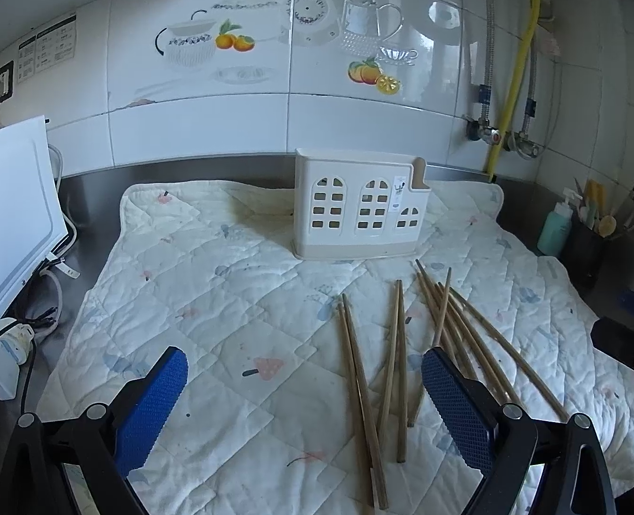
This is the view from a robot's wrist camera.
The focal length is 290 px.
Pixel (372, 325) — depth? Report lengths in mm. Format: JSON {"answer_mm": 301}
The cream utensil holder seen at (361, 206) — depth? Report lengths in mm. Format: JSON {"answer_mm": 374}
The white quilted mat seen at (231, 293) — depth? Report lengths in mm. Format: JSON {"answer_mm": 325}
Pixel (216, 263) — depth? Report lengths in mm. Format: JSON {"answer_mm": 375}
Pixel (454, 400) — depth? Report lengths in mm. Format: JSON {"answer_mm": 79}
